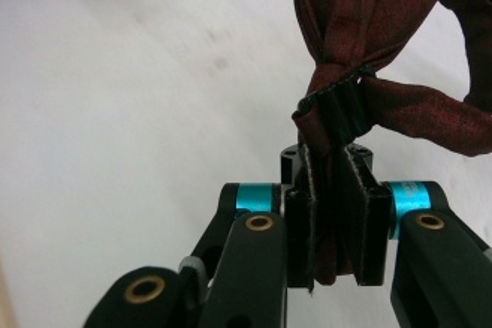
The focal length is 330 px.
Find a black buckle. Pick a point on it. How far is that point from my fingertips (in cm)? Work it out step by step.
Where the fingertips would meet: pixel (316, 177), depth ≈ 11.2 cm
Black buckle: pixel (340, 99), depth ≈ 9.1 cm
Ahead = object depth − fingertip depth = 9.1 − 11.2 = -2.1 cm
Right of the fingertips ≈ 0.5 cm
Down from the fingertips ≈ -2.3 cm
Straight-line distance = √(ahead² + right² + down²) = √((-2.1)² + 0.5² + (-2.3)²) = 3.2 cm
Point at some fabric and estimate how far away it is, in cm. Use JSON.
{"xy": [361, 17], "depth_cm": 9.2}
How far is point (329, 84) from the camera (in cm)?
9.3
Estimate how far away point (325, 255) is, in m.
0.101
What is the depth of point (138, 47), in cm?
24.0
